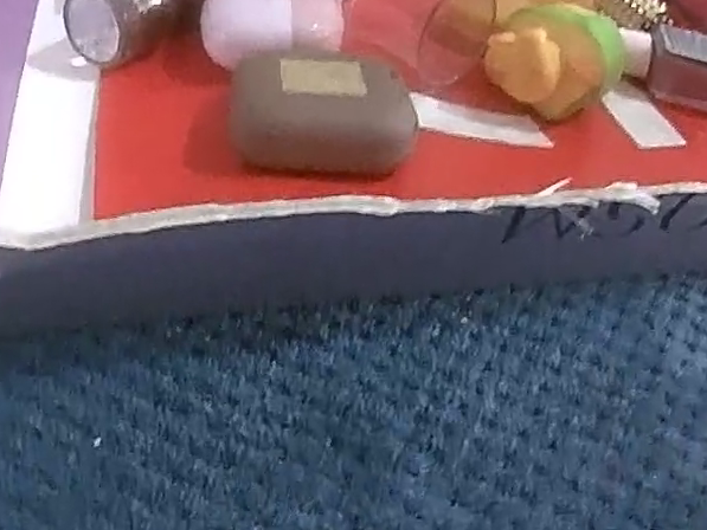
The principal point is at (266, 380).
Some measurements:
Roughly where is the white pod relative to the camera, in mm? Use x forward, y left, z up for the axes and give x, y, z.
(209, -3, 101)
